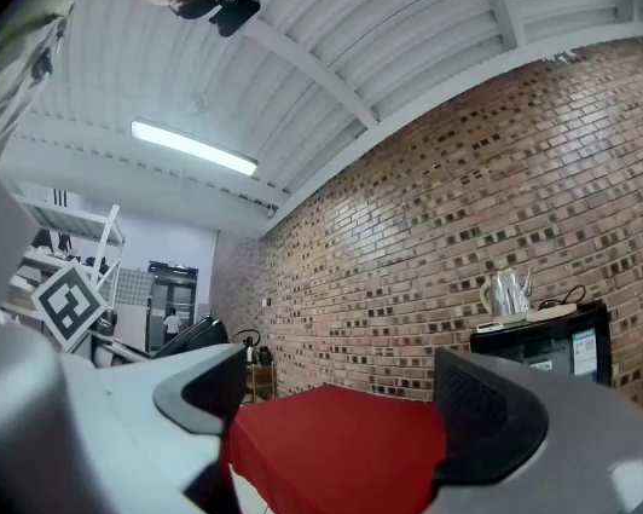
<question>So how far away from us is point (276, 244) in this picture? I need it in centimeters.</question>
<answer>232.0 centimeters</answer>
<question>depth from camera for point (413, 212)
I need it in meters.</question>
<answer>0.991 meters</answer>
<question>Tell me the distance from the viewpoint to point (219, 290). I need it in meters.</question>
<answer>4.726 meters</answer>
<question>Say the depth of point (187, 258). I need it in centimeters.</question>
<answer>525.5 centimeters</answer>
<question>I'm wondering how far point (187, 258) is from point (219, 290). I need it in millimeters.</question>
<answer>1808 millimeters</answer>
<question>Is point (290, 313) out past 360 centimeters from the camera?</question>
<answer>No</answer>
